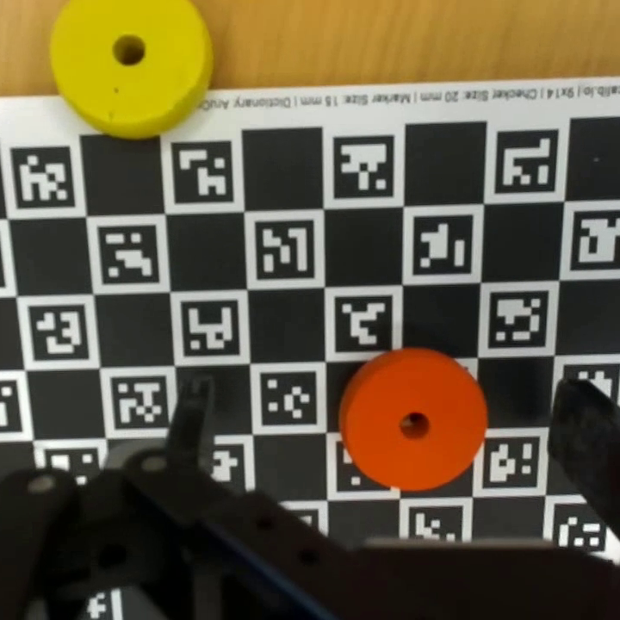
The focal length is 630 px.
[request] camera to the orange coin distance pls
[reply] 15.8 centimeters
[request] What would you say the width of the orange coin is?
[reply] 3.7 centimeters
